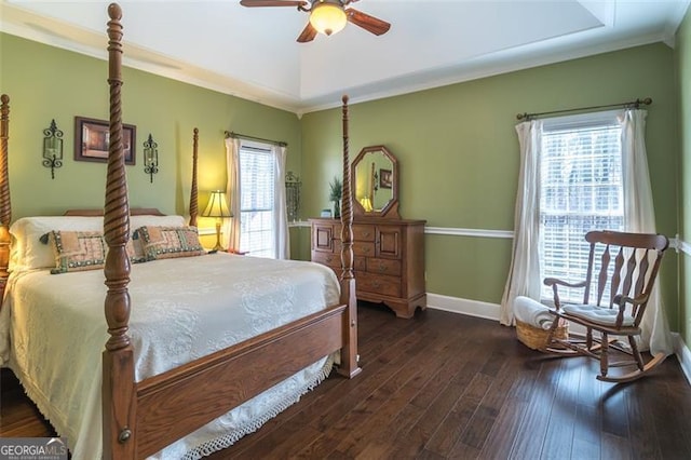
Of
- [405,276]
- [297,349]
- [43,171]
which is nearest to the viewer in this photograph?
[297,349]

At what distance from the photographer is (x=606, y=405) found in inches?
91.0

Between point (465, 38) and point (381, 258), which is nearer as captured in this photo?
point (465, 38)

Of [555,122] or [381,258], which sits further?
[381,258]

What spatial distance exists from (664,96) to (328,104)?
368 cm

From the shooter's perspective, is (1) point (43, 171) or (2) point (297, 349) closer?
(2) point (297, 349)

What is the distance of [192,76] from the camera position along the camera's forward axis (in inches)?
161

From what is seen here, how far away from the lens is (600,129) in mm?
3340

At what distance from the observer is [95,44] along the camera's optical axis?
330 centimetres

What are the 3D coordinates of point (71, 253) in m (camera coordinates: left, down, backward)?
(1.98, 0.17, -2.67)

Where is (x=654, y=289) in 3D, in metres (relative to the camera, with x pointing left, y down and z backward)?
(-2.56, 0.50, -3.05)

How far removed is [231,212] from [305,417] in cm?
286

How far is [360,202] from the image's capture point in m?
4.90

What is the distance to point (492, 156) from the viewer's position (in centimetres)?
396

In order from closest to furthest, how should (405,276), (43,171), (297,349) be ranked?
(297,349) → (43,171) → (405,276)

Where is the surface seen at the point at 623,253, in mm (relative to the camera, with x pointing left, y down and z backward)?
(-2422, 202, -3205)

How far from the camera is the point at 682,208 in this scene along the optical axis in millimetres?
2867

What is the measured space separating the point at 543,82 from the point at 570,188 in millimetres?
1085

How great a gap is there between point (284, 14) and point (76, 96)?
7.64 ft

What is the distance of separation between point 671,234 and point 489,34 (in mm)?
2351

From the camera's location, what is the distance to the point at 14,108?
2939 mm

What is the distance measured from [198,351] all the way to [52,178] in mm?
2518

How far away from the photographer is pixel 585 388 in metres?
2.53
